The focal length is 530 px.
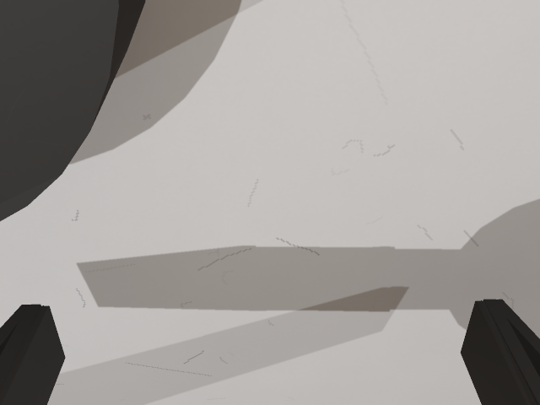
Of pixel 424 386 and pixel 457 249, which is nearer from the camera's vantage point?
pixel 457 249

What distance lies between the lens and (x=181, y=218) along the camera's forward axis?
0.115 metres

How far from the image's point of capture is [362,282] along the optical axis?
129 millimetres

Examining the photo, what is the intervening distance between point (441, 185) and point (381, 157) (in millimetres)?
15

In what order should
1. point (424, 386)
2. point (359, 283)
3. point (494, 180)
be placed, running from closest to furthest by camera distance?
1. point (494, 180)
2. point (359, 283)
3. point (424, 386)

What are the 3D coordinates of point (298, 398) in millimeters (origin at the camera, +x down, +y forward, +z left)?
(62, 168, -9)

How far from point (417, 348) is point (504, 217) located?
0.171 feet

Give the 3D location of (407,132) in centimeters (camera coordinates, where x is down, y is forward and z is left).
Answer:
(-1.3, 9.9, -2.6)

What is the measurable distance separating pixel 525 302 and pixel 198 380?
0.095 metres

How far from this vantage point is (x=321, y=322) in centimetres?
14.0

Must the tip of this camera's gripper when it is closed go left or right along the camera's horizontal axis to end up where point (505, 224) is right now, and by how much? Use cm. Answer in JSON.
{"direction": "right", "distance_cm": 5.3}

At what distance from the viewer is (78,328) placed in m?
0.143

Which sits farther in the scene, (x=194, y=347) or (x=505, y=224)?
(x=194, y=347)

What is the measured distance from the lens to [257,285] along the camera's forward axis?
13.0cm

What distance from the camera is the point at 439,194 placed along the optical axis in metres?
0.109

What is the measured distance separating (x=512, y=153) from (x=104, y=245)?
0.089m

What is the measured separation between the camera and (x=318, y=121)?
0.321 ft

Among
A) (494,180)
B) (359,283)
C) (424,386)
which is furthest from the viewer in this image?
(424,386)

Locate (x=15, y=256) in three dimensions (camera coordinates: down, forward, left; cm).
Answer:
(1.3, 12.3, 6.0)

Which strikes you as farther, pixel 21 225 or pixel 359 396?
pixel 359 396

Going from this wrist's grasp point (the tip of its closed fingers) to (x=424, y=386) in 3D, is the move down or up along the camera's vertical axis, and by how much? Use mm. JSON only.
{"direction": "down", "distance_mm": 28}

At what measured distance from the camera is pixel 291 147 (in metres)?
0.102

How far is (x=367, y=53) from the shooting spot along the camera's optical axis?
0.290 ft

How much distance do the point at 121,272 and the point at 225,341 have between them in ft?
0.122

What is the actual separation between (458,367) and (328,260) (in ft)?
0.204

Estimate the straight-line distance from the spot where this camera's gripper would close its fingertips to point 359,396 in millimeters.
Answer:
65

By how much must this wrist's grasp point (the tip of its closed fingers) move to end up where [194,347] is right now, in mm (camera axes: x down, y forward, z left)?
(12, 29, 20)
